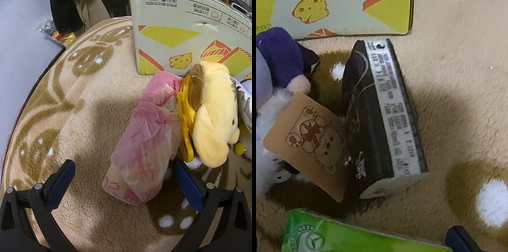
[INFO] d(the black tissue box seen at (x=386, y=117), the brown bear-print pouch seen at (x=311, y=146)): 4.1 cm
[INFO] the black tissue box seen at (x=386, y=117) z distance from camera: 8.7 cm
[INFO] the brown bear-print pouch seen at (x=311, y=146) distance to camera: 10.4 cm
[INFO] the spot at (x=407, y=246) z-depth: 8.4 cm
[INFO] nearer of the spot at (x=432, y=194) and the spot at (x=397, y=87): the spot at (x=397, y=87)
